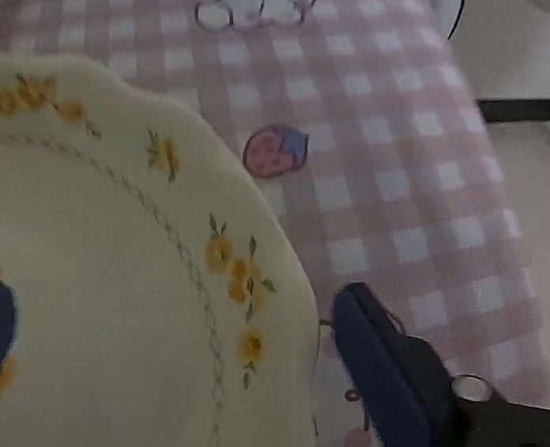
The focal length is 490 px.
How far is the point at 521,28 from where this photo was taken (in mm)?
847

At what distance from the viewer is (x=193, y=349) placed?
133 millimetres

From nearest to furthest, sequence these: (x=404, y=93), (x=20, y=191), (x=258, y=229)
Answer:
(x=258, y=229) < (x=20, y=191) < (x=404, y=93)

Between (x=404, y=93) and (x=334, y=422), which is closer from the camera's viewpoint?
(x=334, y=422)

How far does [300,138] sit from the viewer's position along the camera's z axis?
183mm

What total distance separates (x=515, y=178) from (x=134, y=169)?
1.126 m

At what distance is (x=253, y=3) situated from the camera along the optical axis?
0.705 feet

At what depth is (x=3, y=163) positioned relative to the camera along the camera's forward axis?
0.150 meters

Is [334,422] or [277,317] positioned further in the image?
[334,422]

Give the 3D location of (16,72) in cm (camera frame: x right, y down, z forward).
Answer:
(-8.8, -5.1, 14.4)

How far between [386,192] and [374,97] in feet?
0.145

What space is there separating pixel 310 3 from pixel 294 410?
7.28 inches

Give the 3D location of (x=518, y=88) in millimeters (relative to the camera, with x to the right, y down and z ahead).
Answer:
(595, -292, 1026)

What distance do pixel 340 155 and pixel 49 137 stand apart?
105mm

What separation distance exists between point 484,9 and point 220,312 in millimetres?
883

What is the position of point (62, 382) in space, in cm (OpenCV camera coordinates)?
(-6.0, 4.9, 12.9)

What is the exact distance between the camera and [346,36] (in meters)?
0.210

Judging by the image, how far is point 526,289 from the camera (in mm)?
164

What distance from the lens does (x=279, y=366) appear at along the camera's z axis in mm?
115

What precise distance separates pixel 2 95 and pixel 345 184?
0.417 ft

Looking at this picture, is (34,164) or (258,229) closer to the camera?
(258,229)

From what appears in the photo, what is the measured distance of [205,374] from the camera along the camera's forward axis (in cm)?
12.9

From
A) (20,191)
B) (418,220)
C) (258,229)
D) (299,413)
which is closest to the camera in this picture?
(299,413)
